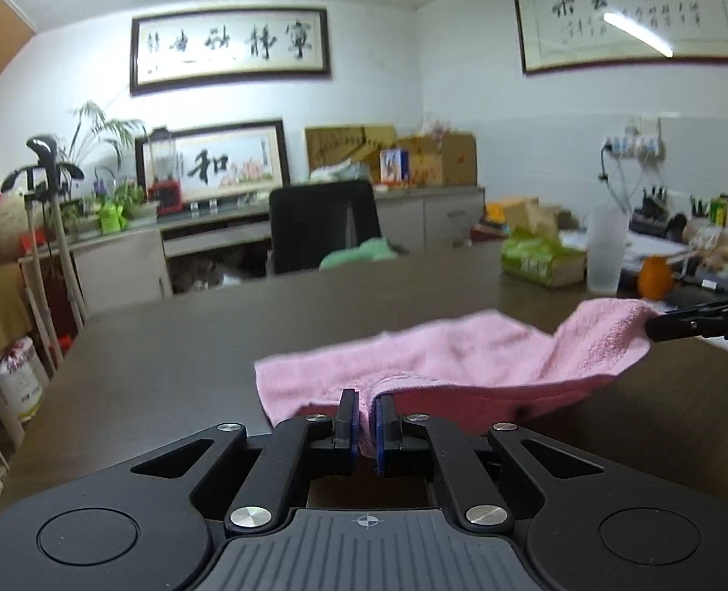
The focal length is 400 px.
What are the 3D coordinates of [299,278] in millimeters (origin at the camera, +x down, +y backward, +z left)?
(-33, -774, 126)

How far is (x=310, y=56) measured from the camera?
2.108 meters

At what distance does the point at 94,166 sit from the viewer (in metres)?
1.678

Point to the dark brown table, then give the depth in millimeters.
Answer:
(174, 360), 460 millimeters

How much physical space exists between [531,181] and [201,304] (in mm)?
1709

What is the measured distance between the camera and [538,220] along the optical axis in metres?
0.653

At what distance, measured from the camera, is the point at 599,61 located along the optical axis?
1238 millimetres

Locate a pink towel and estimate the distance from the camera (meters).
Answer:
(446, 355), 0.384 meters

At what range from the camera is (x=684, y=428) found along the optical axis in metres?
0.256

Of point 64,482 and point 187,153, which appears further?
point 187,153

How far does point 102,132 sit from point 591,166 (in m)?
2.359

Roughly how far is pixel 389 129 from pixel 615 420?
2.432m

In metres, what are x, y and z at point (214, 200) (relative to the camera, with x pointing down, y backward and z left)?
(-0.503, -1.959, 0.784)

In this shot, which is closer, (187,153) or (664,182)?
(664,182)

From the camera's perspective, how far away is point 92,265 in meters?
1.408

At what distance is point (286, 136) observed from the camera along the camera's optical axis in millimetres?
2197

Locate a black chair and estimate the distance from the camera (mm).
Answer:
[323, 224], 1623 mm

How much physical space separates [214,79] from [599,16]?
1.991 m

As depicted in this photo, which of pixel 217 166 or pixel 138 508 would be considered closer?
pixel 138 508

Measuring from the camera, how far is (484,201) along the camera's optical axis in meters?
2.176

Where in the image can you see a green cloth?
[358,256]
